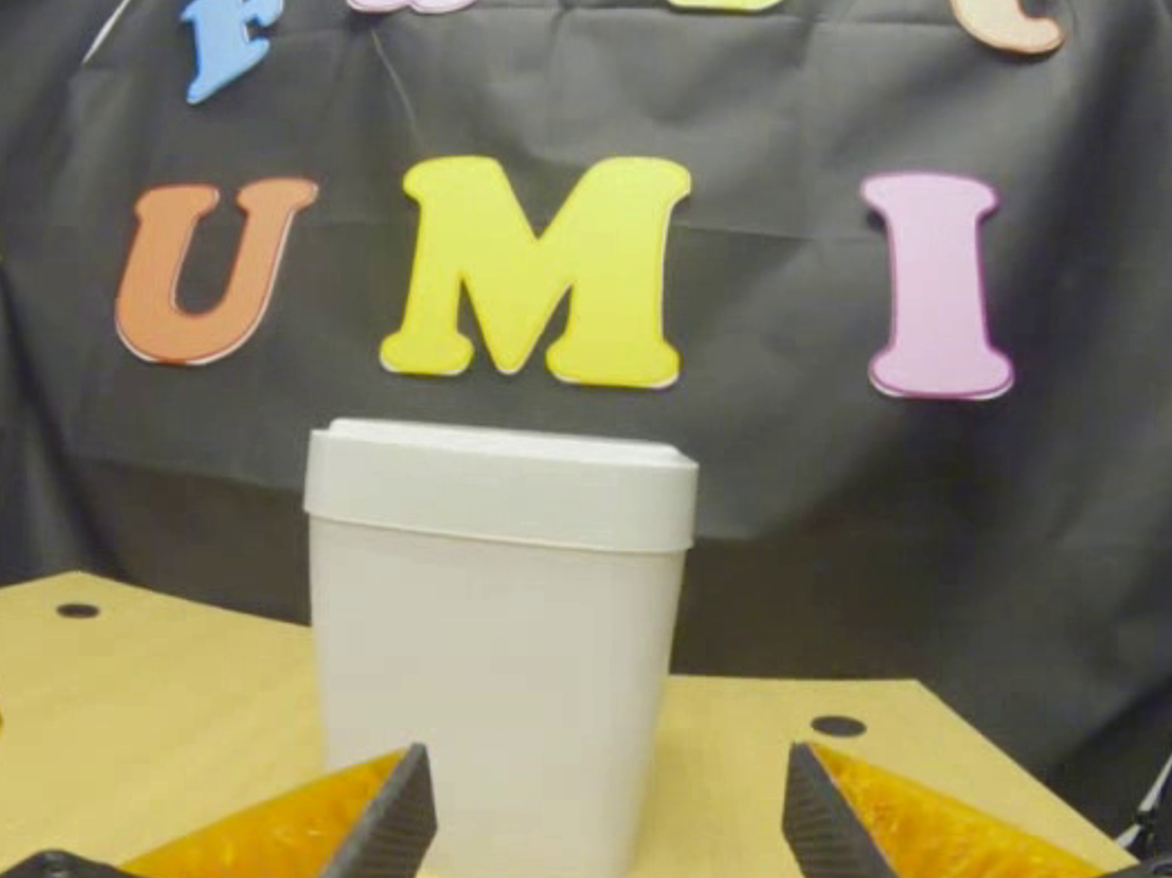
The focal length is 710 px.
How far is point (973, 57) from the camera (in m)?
0.731
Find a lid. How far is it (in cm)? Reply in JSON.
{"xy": [590, 493], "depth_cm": 33.5}
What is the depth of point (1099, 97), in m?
0.686
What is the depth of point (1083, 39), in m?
0.686
